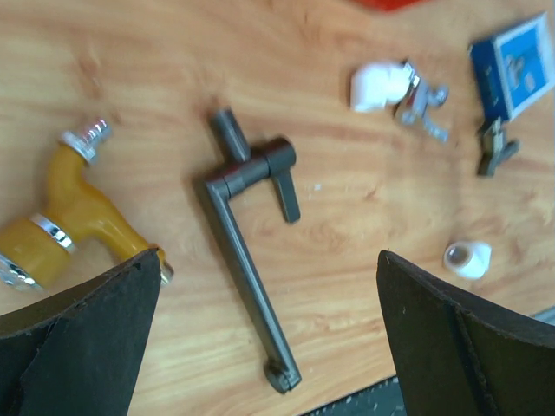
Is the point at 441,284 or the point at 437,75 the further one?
the point at 437,75

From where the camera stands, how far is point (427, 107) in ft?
1.512

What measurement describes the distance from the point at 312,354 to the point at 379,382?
10.9cm

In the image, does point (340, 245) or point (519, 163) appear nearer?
point (340, 245)

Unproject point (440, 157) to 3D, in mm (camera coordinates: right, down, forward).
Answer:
(205, -64, 476)

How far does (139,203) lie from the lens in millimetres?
262

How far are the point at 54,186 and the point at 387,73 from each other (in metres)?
0.304

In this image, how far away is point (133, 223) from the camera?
0.853 ft

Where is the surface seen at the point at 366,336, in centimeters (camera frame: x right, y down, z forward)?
(9.4, 13.6, 39.6)

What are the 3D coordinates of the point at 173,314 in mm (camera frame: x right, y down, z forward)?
(-78, 79, 276)

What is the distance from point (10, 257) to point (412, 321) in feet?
0.636

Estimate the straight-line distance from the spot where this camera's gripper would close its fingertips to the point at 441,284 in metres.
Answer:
0.066

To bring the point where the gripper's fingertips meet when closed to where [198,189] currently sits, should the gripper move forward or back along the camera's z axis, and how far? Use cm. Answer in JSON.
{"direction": "forward", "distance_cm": 13.8}

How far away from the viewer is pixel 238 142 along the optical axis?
0.285 metres

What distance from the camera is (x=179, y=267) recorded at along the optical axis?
0.279 meters

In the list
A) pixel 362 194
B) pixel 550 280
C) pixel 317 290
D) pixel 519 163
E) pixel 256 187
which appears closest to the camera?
pixel 256 187

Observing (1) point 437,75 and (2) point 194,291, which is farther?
(1) point 437,75

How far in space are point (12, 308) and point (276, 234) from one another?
19.6 cm

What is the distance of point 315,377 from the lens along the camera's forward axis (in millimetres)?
355

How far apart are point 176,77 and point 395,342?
0.238m

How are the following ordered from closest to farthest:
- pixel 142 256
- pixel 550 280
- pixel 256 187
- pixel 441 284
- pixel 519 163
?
pixel 441 284 < pixel 142 256 < pixel 256 187 < pixel 519 163 < pixel 550 280

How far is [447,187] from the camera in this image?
19.14 inches

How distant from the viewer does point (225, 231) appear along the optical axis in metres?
0.275

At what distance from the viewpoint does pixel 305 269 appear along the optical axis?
0.349 metres

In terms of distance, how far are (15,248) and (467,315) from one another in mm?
209

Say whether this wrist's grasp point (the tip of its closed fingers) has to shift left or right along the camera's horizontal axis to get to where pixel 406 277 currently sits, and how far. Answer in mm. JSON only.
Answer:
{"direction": "right", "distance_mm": 44}

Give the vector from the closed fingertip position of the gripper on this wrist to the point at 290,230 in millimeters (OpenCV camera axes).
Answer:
(16, 2, 190)
